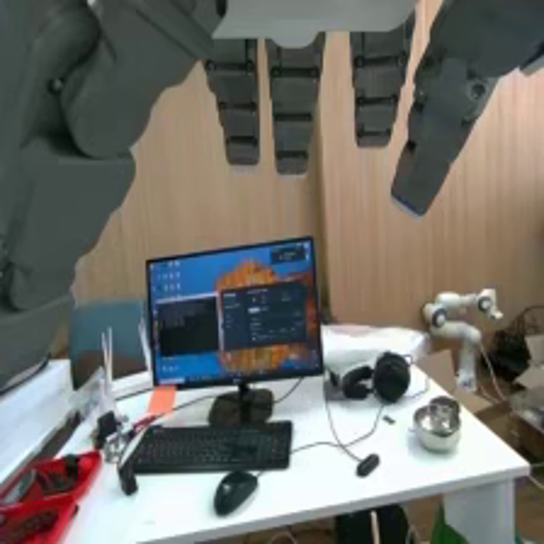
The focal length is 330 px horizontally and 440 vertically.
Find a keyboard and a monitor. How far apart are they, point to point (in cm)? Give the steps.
Keyboard: pixel (261, 445), depth ≈ 88.1 cm
Monitor: pixel (244, 316), depth ≈ 105.5 cm
Offset across the image ≈ 24.7 cm
Depth offset = 105.5 − 88.1 = 17.4 cm
Total distance = √(offset across the image² + depth offset²) = √(24.7² + 17.4²) = 30.2 cm
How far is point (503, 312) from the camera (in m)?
2.814
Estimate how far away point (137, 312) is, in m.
2.491
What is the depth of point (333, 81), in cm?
248.5
